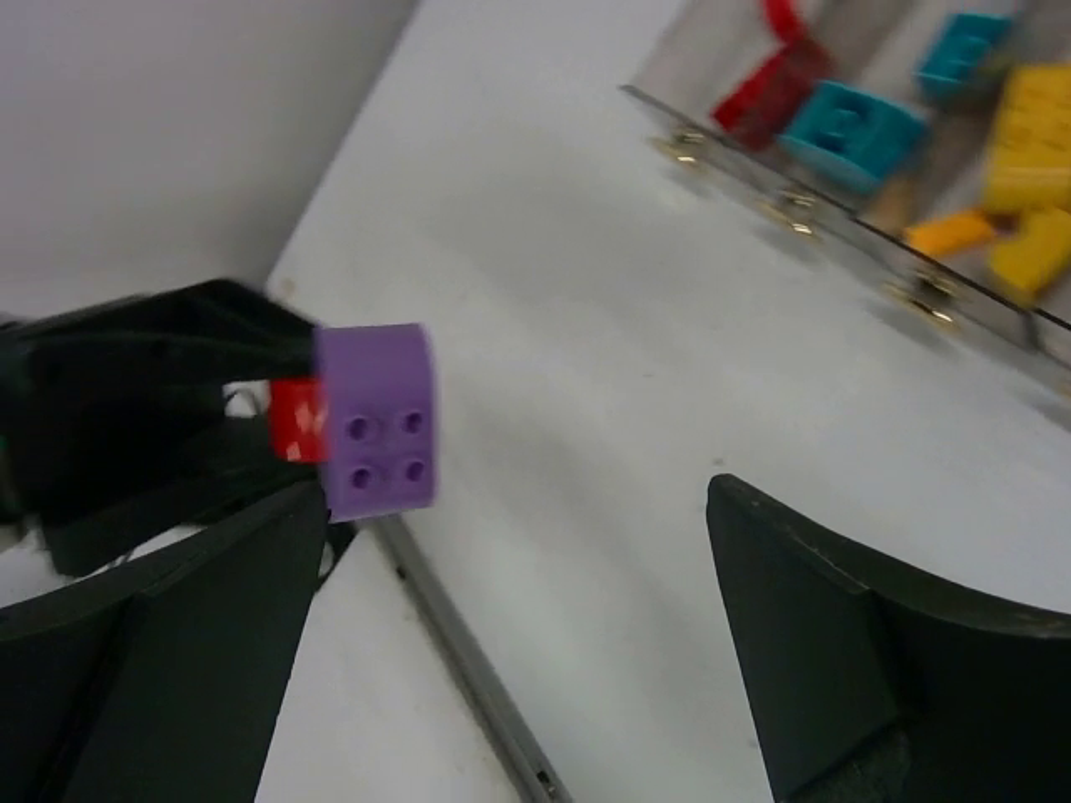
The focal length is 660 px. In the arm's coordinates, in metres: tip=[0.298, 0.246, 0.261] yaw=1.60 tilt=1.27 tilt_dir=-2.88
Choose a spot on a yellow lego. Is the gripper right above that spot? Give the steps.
Yellow lego: pixel (1028, 171)
Going straight down, the gripper lands at: (816, 558)
Error right in the image: about 0.117 m
Error up in the image: about 0.142 m
Image right, in the arm's axes = (cos(yaw), sin(yaw)) = (cos(1.60), sin(1.60)) = (-0.029, 1.000)
Image up, in the arm's axes = (-sin(yaw), cos(yaw)) = (-1.000, -0.029)
Move = error right * image right + error up * image up = 0.117 * (-0.029, 1.000) + 0.142 * (-1.000, -0.029) = (-0.145, 0.113) m
Target = tip + move = (0.298, 0.246) + (-0.145, 0.113) = (0.153, 0.359) m
Distance to move = sqrt((-0.145)^2 + 0.113^2) = 0.184 m
Lined up (within 0.02 m)? 0.184 >= 0.02, so no
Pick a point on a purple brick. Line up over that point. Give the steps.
Purple brick: pixel (374, 368)
Going straight down, the gripper lands at: (816, 558)
Error right in the image: about -0.050 m
Error up in the image: about 0.041 m
Image right, in the arm's axes = (cos(yaw), sin(yaw)) = (cos(1.60), sin(1.60)) = (-0.029, 1.000)
Image up, in the arm's axes = (-sin(yaw), cos(yaw)) = (-1.000, -0.029)
Move = error right * image right + error up * image up = -0.050 * (-0.029, 1.000) + 0.041 * (-1.000, -0.029) = (-0.040, -0.051) m
Target = tip + move = (0.298, 0.246) + (-0.040, -0.051) = (0.258, 0.195) m
Distance to move = sqrt((-0.040)^2 + (-0.051)^2) = 0.065 m
Lined up before the move (within 0.02 m)? 0.065 >= 0.02, so no
